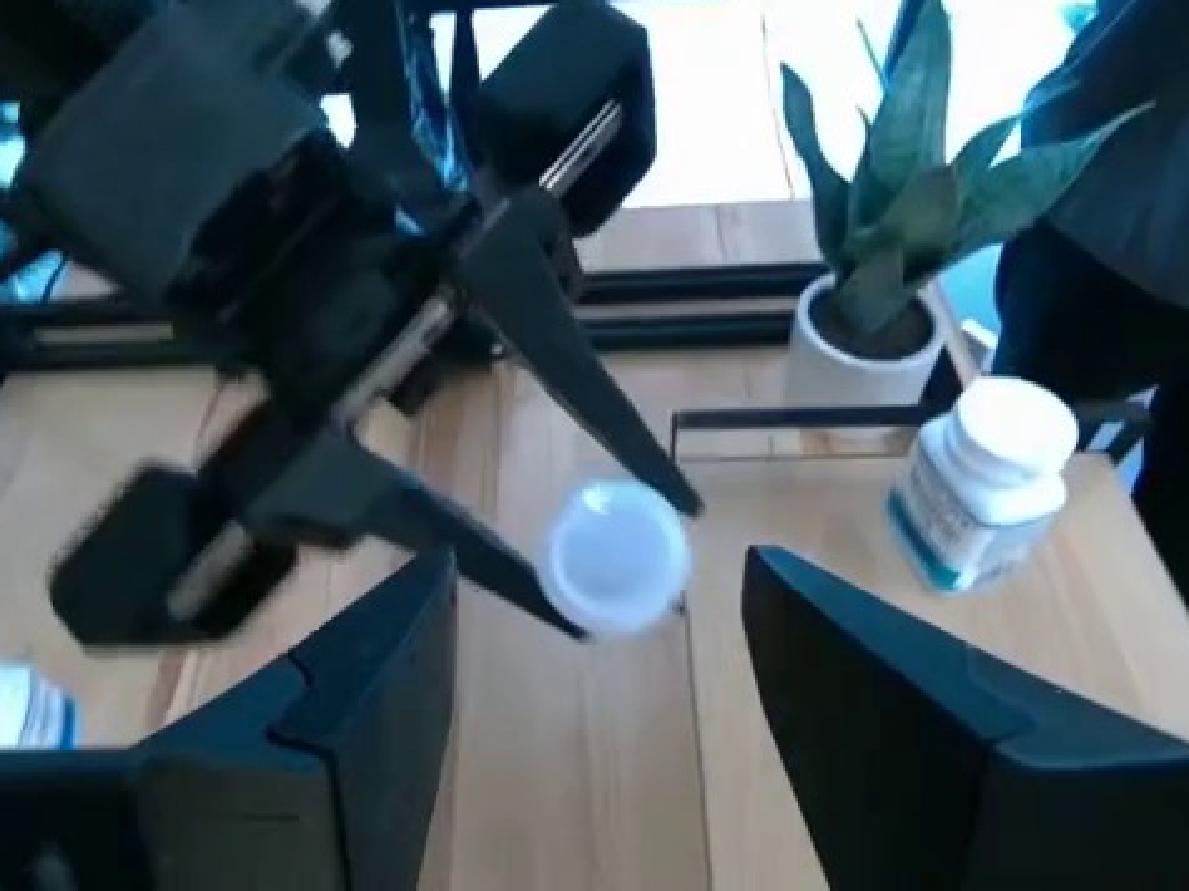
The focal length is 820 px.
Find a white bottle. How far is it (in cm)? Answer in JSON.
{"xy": [979, 493], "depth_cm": 28.8}
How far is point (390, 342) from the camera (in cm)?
18.4
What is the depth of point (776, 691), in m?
0.095
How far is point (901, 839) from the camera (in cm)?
7.0
